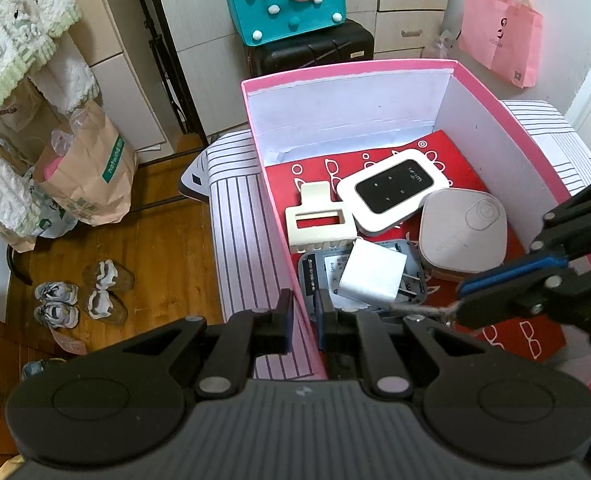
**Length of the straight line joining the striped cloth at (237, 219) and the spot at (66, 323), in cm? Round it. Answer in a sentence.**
The spot at (66, 323) lies at a distance from the striped cloth at (237, 219) of about 104 cm.

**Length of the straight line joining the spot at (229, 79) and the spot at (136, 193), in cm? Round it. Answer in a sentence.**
The spot at (136, 193) lies at a distance from the spot at (229, 79) of about 62 cm.

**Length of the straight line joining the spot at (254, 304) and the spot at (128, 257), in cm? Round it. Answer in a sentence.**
The spot at (128, 257) lies at a distance from the spot at (254, 304) of about 100 cm.

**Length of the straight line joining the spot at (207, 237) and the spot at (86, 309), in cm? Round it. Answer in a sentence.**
The spot at (86, 309) lies at a distance from the spot at (207, 237) of about 53 cm.

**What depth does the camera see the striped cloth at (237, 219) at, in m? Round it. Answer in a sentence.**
The range from the camera to the striped cloth at (237, 219) is 0.28 m.

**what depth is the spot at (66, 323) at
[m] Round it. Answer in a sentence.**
From the viewpoint of this photo, the spot at (66, 323) is 0.86 m away.

